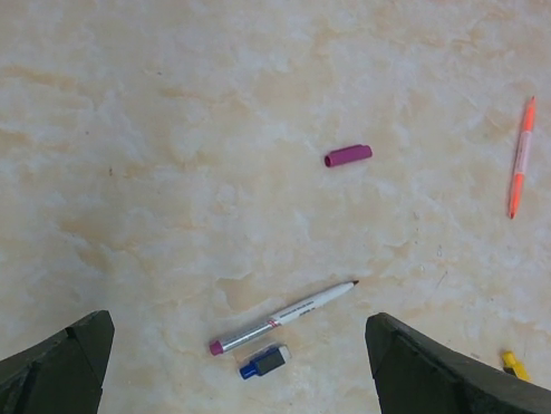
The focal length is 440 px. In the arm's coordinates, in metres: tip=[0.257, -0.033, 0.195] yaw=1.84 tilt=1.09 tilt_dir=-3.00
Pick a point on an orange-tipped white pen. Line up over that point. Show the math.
Orange-tipped white pen: at (525, 138)
Where the gripper would land: (184, 343)
Offset right in the image ≈ 0.333 m
Offset up in the image ≈ 0.204 m
Image right, in the arm's axes = (cos(yaw), sin(yaw)) = (cos(1.84), sin(1.84)) = (-0.266, 0.964)
Image up, in the arm's axes = (-sin(yaw), cos(yaw)) = (-0.964, -0.266)
Move = offset right · image right + offset up · image up = 0.333 · (-0.266, 0.964) + 0.204 · (-0.964, -0.266) = (-0.285, 0.267) m
Target = tip + move = (0.257, -0.033) + (-0.285, 0.267) = (-0.028, 0.234) m
Length of the move = √((-0.285)² + 0.267²) = 0.391 m
Lined up already (within 0.02 m)? 0.391 ≥ 0.02, so no
